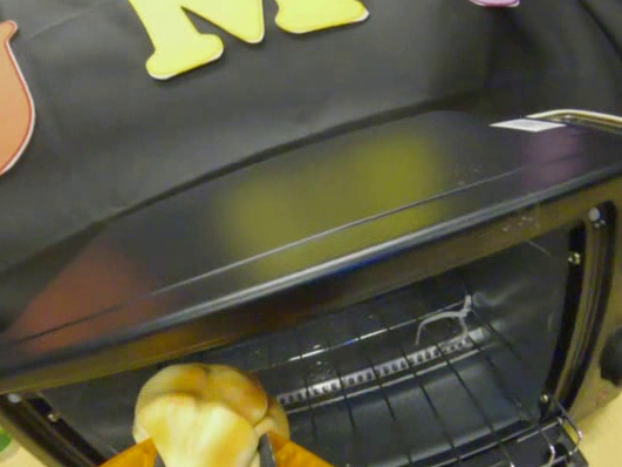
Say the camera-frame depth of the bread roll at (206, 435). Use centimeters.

10.7 centimeters from the camera.

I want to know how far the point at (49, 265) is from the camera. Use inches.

That's 18.3 inches.

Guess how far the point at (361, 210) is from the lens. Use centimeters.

Depth: 13.5 centimeters.

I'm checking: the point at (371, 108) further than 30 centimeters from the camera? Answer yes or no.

Yes

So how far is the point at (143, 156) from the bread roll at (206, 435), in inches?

About 17.6 inches, straight-line.

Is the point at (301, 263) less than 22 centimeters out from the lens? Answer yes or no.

Yes

